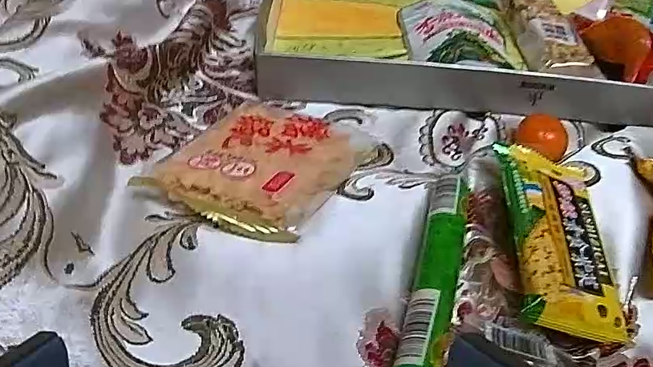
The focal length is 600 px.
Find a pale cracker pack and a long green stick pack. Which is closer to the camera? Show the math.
Pale cracker pack: at (254, 170), depth: about 27.6 cm
Long green stick pack: at (427, 303), depth: about 22.4 cm
Depths: 22.4 < 27.6
Closer to the camera: long green stick pack
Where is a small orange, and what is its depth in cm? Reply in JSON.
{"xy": [541, 135], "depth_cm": 32.9}
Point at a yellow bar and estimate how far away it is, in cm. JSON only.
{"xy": [560, 246], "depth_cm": 23.6}
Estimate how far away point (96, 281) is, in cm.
24.0
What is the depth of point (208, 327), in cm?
22.4
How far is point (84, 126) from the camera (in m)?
0.304
